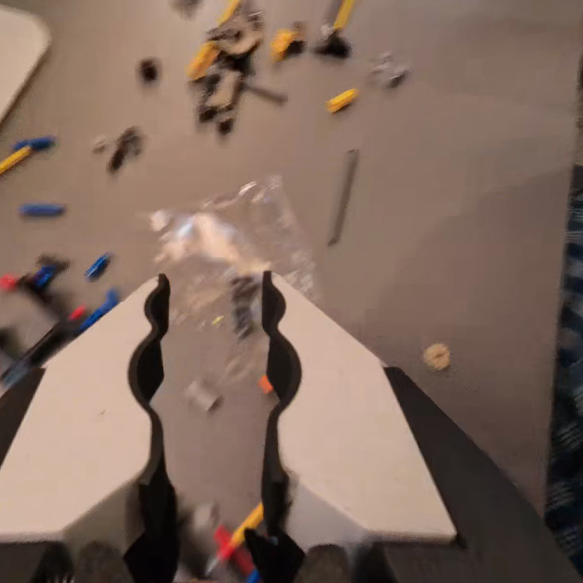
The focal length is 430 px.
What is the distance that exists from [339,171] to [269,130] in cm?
5.3

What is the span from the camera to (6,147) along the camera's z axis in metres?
0.256

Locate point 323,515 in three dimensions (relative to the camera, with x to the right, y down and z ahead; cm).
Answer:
(0.4, 3.4, 6.5)

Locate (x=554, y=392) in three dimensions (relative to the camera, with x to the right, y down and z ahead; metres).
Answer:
(0.139, 0.057, 0.260)

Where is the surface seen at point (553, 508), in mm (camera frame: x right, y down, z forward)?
(126, 109, 233)

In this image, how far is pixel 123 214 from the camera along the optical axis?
24.9 cm

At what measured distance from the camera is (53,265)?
22.6 cm

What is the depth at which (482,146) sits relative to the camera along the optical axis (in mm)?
303

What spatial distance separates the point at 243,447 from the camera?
20.8 cm

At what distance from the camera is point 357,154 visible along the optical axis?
289 millimetres

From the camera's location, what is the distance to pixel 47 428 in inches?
2.76

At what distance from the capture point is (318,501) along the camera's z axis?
66 millimetres

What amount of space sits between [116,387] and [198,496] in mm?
140

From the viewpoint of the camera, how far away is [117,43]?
30.0 cm

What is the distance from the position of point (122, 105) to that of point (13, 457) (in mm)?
272
